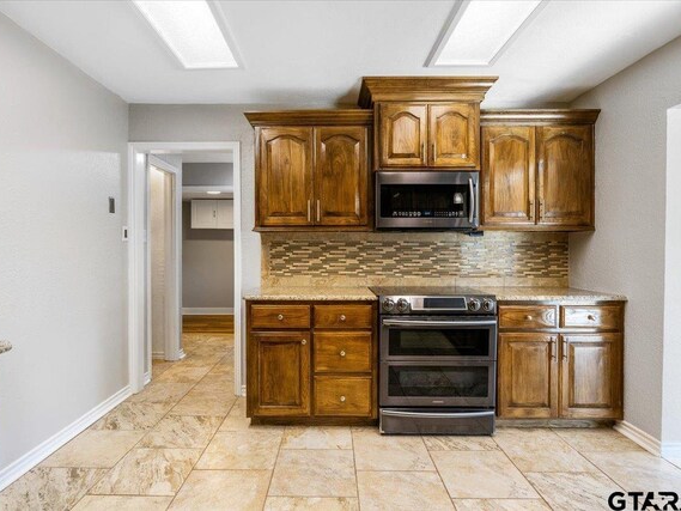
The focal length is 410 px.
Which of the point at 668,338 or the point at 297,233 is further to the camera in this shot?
the point at 297,233

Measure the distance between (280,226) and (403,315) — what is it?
111cm

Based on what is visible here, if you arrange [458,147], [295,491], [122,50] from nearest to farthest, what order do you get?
[295,491]
[122,50]
[458,147]

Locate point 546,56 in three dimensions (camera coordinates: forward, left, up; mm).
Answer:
(2648, -1299, 1257)

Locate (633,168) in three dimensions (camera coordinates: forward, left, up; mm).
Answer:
(2759, -1915, 572)

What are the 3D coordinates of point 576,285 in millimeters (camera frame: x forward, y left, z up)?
(3379, -1895, -241)

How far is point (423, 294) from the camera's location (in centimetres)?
280

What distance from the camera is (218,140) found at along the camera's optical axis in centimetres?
340

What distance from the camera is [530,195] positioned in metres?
3.13

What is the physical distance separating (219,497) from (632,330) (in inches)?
107

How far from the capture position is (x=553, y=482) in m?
2.22

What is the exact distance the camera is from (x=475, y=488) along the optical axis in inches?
84.4

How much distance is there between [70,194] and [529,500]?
317cm

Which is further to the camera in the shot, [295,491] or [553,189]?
[553,189]

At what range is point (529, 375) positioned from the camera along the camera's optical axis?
9.25 feet

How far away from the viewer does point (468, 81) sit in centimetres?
286

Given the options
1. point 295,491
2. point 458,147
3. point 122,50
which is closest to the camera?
point 295,491

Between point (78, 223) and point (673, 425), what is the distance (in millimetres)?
3938

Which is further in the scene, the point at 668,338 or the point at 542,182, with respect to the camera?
the point at 542,182

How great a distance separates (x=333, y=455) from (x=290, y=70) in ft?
8.20

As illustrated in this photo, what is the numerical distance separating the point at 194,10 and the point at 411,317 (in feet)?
7.17

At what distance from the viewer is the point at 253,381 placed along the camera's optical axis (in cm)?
278

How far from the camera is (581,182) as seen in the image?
3.14m
